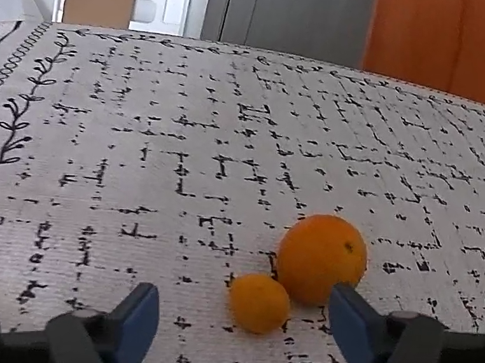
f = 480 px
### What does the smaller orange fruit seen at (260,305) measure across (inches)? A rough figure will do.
1 in.

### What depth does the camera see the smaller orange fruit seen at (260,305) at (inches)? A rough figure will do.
7 in.

